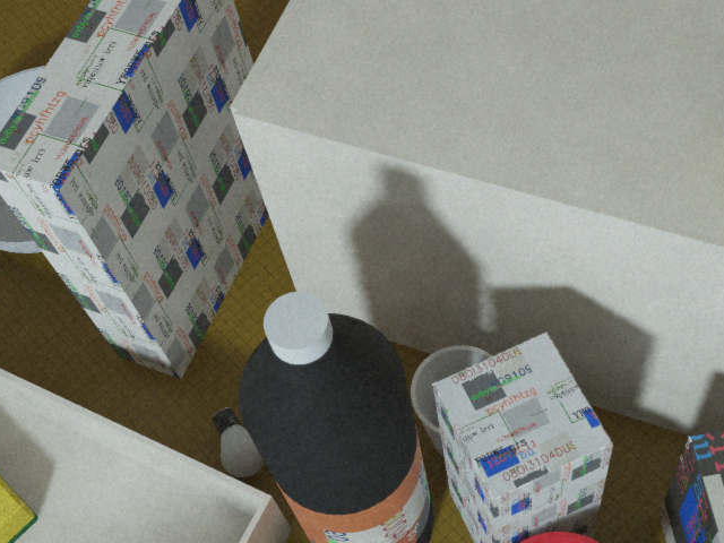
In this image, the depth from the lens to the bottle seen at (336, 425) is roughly 21 in.
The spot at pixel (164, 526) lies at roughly 31 in from the camera.
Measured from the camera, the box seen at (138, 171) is 28 in away.
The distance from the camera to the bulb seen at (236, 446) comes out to 31 in.
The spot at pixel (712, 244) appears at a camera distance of 22 in.
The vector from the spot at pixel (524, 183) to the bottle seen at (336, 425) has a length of 7 in.
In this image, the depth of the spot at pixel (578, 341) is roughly 29 in.
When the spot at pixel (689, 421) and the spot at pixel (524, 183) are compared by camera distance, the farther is the spot at pixel (689, 421).
